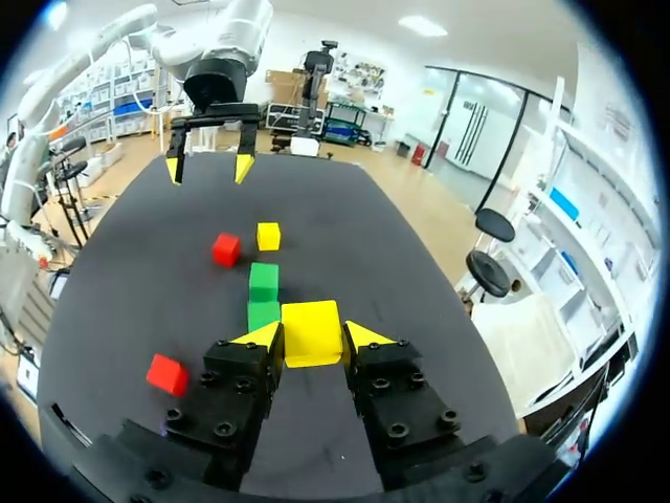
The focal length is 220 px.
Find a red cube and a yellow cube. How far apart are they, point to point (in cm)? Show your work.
Red cube: at (226, 250), depth ≈ 27.2 cm
Yellow cube: at (268, 235), depth ≈ 31.5 cm
Offset in the image plane ≈ 5.2 cm
Depth offset = 31.5 - 27.2 = 4.3 cm
Distance = √(offset in the image plane² + depth offset²) = √(5.2² + 4.3²) = 6.7 cm
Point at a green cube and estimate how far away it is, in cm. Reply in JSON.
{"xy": [264, 277], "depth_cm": 21.7}
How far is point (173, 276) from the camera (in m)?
0.249
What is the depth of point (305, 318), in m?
0.106
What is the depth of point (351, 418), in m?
0.171
